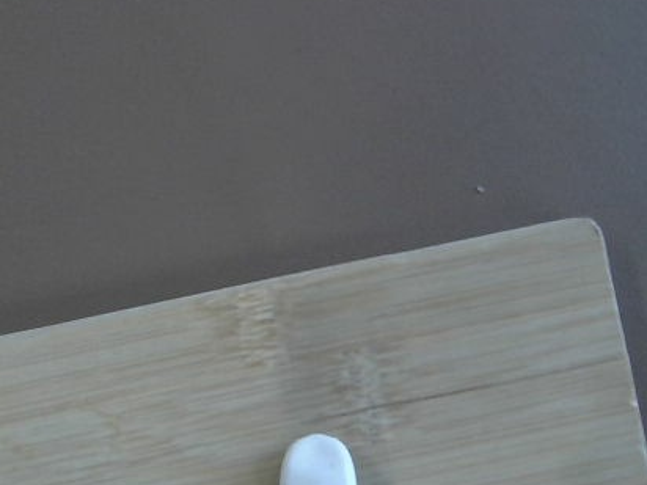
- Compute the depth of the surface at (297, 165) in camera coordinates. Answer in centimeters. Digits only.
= 18.8
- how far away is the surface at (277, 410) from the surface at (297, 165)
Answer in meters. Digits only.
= 0.062
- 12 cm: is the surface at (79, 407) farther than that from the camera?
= Yes
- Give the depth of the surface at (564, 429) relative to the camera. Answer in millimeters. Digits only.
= 173
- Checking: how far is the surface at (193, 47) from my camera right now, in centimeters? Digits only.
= 18.8
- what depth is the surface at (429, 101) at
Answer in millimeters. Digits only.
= 190
